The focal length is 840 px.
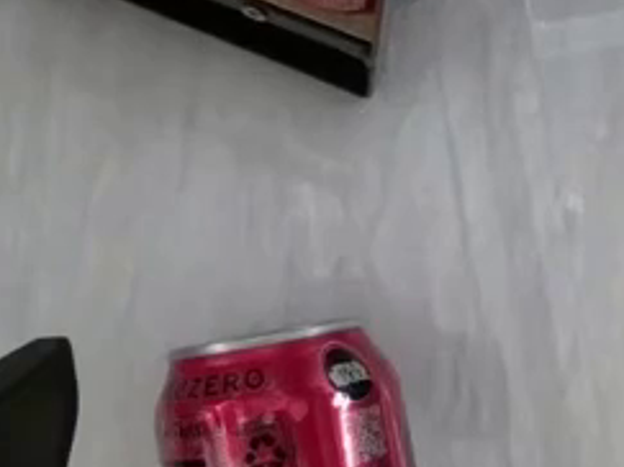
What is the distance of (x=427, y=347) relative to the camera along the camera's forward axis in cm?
25.0

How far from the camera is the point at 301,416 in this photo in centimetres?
18.6

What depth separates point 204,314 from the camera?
0.831ft

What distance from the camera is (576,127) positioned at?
10.11 inches

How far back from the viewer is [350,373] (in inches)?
7.55

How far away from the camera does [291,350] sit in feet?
0.624

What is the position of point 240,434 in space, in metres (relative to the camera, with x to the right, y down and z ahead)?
(-0.016, 0.045, 0.186)

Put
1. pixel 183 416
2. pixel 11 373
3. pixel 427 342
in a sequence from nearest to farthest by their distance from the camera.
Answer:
1. pixel 11 373
2. pixel 183 416
3. pixel 427 342

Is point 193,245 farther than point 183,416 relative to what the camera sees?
Yes

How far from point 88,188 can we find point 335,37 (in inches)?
3.61

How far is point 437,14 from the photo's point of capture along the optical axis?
0.262 meters

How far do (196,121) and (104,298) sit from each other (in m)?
0.062

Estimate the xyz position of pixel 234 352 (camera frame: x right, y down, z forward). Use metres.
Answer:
(-0.018, 0.027, 0.192)

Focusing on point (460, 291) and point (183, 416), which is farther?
point (460, 291)

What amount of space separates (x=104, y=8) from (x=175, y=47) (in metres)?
0.027

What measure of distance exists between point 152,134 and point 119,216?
2.8 centimetres

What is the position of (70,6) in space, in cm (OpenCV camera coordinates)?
(-7.7, -7.3, 26.7)

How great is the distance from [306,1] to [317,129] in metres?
0.056

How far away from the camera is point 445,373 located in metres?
0.249

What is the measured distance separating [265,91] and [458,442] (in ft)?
0.399

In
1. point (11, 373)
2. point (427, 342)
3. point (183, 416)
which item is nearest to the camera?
point (11, 373)

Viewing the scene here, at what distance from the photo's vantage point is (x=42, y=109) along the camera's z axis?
0.862 ft

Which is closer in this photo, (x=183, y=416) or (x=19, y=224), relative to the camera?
(x=183, y=416)
